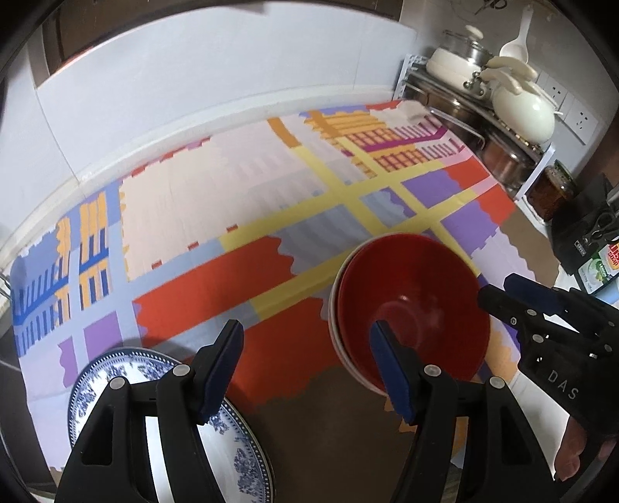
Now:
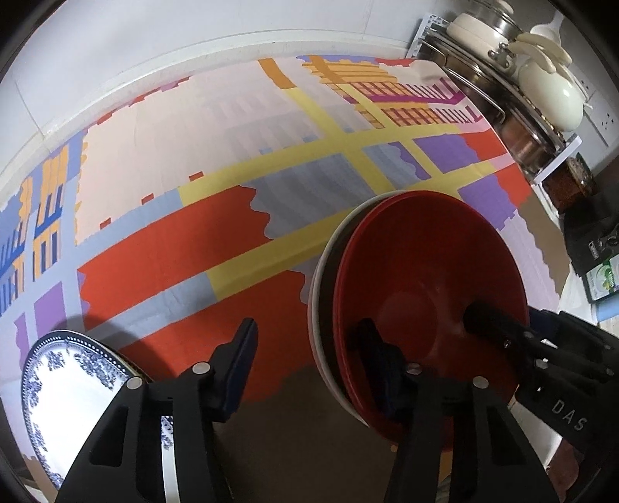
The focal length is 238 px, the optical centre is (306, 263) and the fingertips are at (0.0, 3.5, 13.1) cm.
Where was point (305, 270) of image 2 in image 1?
[322, 296]
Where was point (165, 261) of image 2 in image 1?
[212, 294]
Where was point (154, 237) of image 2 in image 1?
[202, 276]
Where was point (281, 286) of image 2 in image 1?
[305, 309]
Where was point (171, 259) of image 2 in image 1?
[217, 293]
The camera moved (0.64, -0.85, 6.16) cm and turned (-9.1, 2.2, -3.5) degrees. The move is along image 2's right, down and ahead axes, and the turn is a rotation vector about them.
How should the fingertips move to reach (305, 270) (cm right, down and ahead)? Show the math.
In image 1: (322, 296)
Lens distortion: small
With the camera's turn undone = (322, 296) rotated by (9.1, -2.2, 3.5) degrees = (312, 259)
Shift in y = 259 - 270 = -11 px
Pixels from centre = 259 - 263 = -4 px
Depth = (focal length * move down - pixels from centre * move ahead) / shift = (238 * (-0.85) - (-4) * 6.16) / (-11) = (-202.3 - (-24.64)) / (-11) = -177.66 / (-11) = 16.2 cm
Right of the camera = (x - centre x) * depth / focal length = (305 - 306) * 16.2 / 238 = -0.1 cm
Down from the camera = (y - centre y) * depth / focal length = (270 - 263) * 16.2 / 238 = 0.5 cm
From the fingertips = (right, down, depth) - fingertips = (-0.1, 0.5, 16.2) - (0.0, 3.5, 13.1) = (-0.1, -3.0, 3.1) cm
Is that point where the fingertips would close? no
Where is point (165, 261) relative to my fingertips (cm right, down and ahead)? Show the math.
In image 1: (212, 294)
Lens distortion: too large to triangulate
Depth by eye ≈ 15.6 cm
Right of the camera ≈ -10.7 cm
Down from the camera ≈ -0.1 cm
From the fingertips = (right, down, depth) - fingertips = (-10.7, -0.1, 15.6) - (0.0, 3.5, 13.1) = (-10.7, -3.6, 2.5) cm
Is that point where the fingertips would close? no
